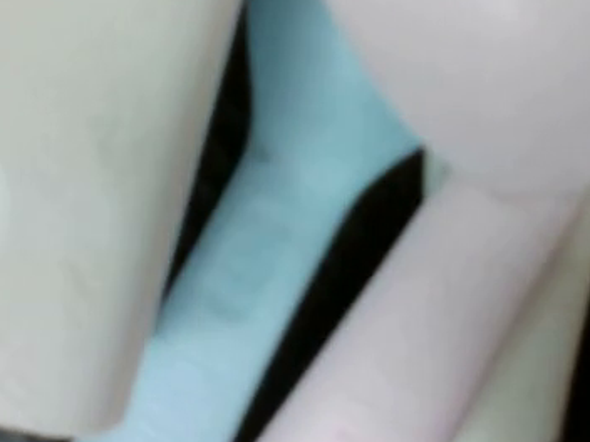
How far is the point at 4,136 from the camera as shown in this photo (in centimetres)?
8.4

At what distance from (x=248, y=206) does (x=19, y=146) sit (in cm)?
3.5

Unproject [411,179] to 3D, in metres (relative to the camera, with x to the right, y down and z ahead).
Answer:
(0.013, -0.005, 0.115)

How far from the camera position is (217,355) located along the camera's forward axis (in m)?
0.118

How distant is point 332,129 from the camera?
111 millimetres

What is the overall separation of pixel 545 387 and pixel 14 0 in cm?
6.6

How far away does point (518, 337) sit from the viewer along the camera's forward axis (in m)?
0.108

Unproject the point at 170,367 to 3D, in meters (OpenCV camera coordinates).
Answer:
(-0.014, 0.017, 0.118)

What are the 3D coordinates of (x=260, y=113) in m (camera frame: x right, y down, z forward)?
(-0.004, -0.012, 0.112)

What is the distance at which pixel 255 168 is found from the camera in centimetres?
11.4

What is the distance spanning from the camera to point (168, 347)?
0.385 feet

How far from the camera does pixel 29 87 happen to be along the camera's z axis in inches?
3.30

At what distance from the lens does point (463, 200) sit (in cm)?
10.3

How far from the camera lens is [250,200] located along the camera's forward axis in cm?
11.4
